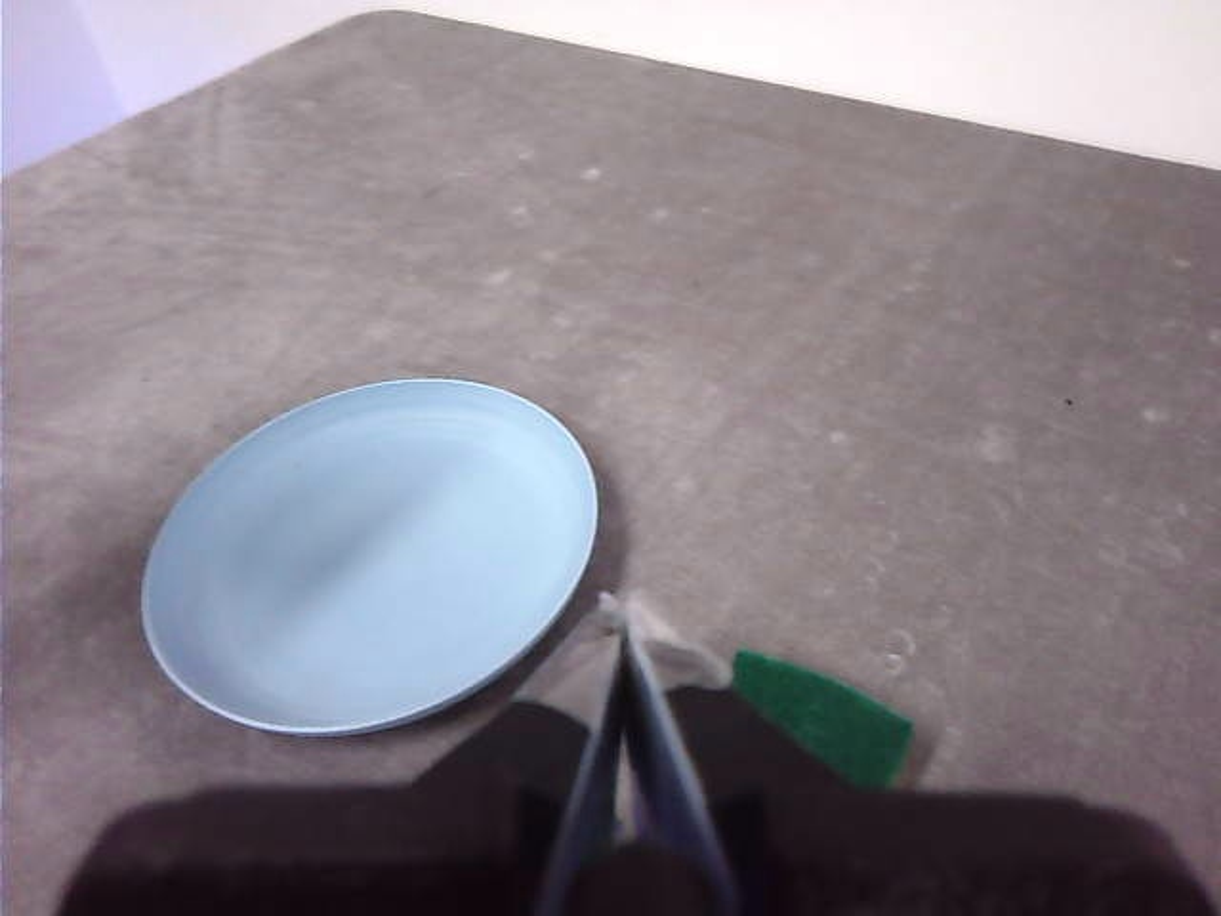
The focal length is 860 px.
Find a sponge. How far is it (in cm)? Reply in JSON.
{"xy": [859, 735], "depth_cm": 30.2}
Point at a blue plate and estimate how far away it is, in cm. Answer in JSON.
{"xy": [388, 542], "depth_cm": 40.7}
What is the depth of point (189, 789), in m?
0.338
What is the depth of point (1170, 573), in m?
0.374
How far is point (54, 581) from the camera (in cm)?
41.4
